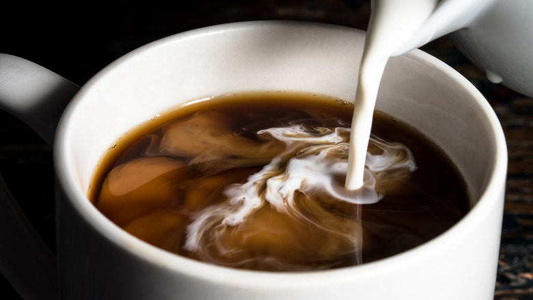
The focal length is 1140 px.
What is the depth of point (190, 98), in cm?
29.6
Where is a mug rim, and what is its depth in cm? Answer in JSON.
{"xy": [248, 274], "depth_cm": 20.7}
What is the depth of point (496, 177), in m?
0.231
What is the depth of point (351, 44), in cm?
27.9
